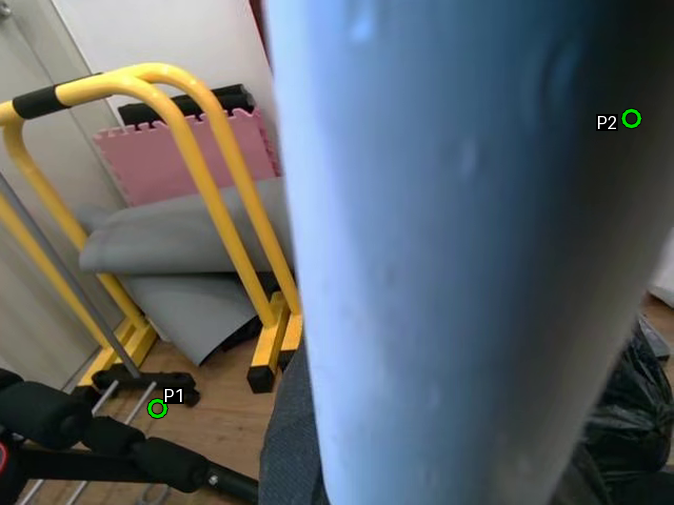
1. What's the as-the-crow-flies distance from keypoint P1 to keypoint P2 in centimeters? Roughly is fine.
117
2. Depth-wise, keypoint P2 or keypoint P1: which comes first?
keypoint P2
